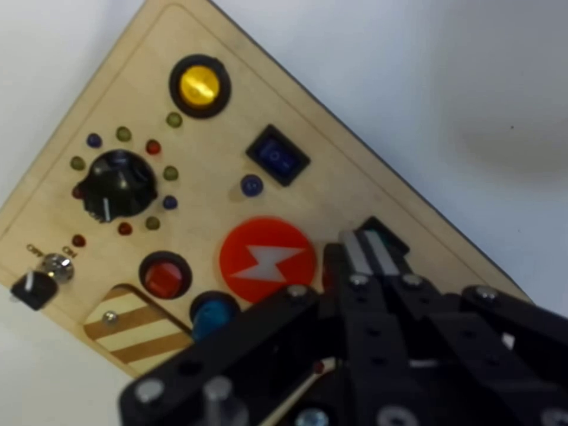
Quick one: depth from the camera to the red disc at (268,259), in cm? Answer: 17.6 cm.
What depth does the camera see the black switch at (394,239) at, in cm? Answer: 17.1 cm.
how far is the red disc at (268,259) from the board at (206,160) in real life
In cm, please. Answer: 4.6 cm.
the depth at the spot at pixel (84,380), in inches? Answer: 9.3 in.
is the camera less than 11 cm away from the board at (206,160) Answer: No.
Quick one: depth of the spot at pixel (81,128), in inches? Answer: 6.5 in.
